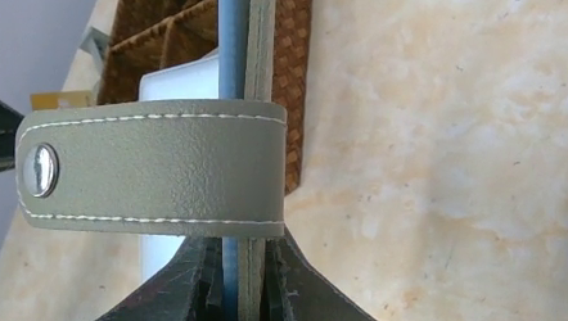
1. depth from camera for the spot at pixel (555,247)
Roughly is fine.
0.30 metres
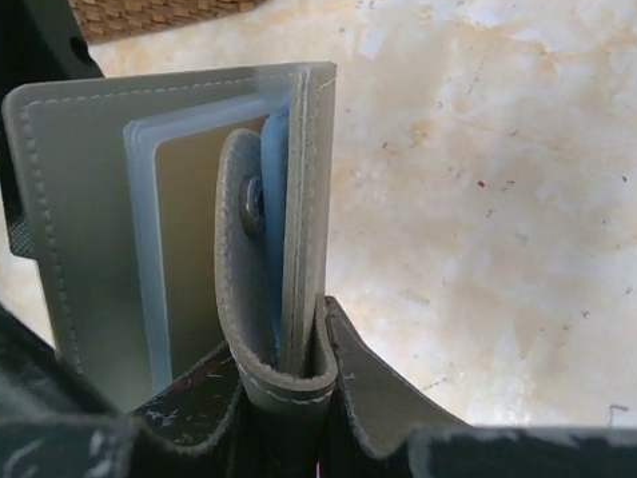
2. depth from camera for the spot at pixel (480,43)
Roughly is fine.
0.25 metres
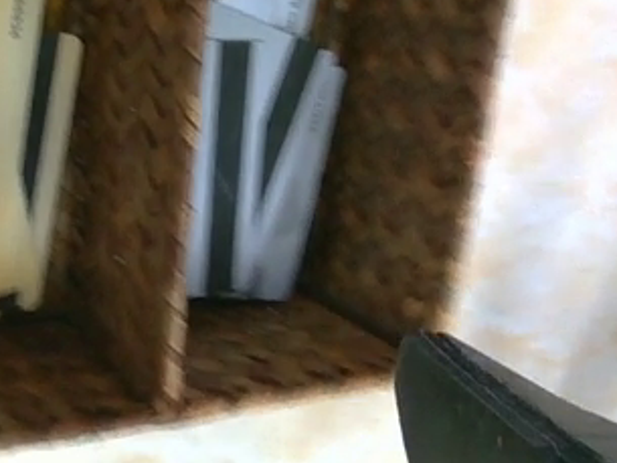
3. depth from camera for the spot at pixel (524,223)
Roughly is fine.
0.40 metres
